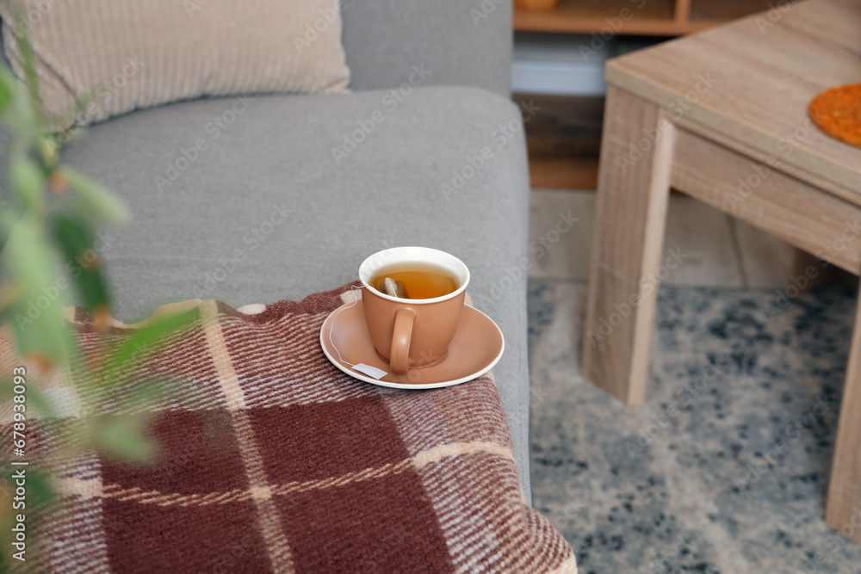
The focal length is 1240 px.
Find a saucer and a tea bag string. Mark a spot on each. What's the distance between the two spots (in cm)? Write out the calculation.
Saucer: at (446, 373), depth ≈ 94.5 cm
Tea bag string: at (336, 318), depth ≈ 98.7 cm
Difference across the image ≈ 9.6 cm
Depth difference = 98.7 - 94.5 = 4.2 cm
Distance = √(difference across the image² + depth difference²) = √(9.6² + 4.2²) = 10.5 cm
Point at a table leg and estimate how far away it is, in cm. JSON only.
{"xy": [628, 244], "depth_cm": 153.6}
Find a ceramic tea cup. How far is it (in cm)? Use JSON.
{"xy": [411, 316], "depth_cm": 90.4}
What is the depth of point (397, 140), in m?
1.415
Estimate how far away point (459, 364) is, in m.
0.955
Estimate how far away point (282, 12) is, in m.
1.435
